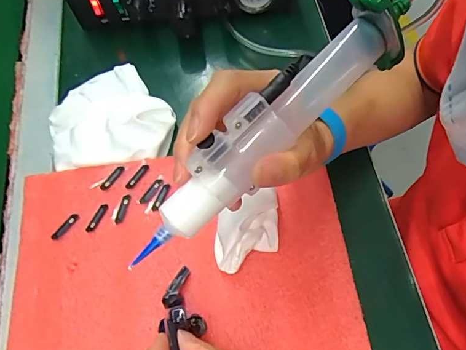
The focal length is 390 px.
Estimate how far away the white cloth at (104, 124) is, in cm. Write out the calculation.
Opposite edges: (49, 117), (176, 117)
Real size ≈ 12.2 cm
Apparent size = 176 − 49 = 127 px
Distance from the camera = focal length × real size / apparent size = 390 × 12.2 / 127 = 37.5 cm
